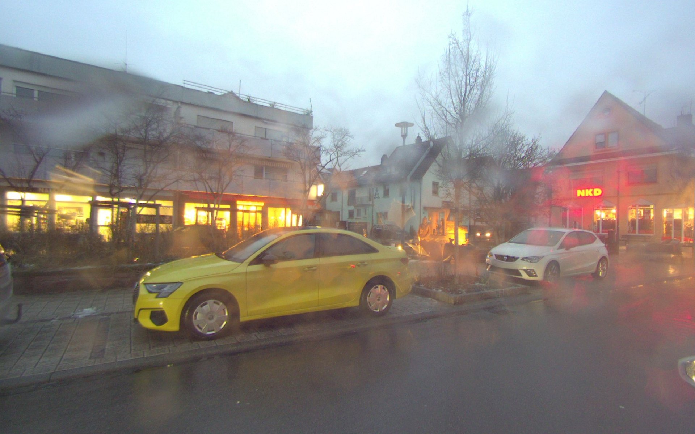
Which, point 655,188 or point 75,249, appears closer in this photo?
point 75,249

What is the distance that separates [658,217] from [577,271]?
2629 cm

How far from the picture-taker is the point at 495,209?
62.3ft

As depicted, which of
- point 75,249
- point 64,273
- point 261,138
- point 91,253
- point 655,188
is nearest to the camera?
point 64,273

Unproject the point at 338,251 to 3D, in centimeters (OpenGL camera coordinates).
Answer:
(-19, -49, -567)

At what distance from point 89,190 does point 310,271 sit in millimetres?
21505

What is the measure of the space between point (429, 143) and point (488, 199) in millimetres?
9741

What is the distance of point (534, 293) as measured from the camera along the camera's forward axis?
27.7ft

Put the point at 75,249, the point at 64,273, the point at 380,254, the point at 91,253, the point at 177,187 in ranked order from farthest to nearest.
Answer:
the point at 177,187 → the point at 75,249 → the point at 91,253 → the point at 64,273 → the point at 380,254

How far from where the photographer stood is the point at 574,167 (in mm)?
33409

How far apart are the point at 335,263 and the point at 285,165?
2369 centimetres

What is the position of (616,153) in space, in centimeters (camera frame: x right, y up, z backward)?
(2283, 540, -3051)

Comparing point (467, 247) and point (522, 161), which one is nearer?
point (467, 247)

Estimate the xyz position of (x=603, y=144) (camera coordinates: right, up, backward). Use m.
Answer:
(22.51, 6.46, -31.64)

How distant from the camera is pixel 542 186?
1848 centimetres

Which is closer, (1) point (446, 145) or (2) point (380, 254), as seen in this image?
(2) point (380, 254)

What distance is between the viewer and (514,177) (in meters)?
17.6

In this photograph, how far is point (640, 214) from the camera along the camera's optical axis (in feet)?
95.9

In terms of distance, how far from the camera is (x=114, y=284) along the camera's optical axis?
7.76 m

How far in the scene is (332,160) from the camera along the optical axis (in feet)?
38.1

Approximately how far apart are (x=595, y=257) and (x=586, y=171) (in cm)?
2739

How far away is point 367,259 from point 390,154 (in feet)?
125

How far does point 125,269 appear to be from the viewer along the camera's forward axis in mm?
7821
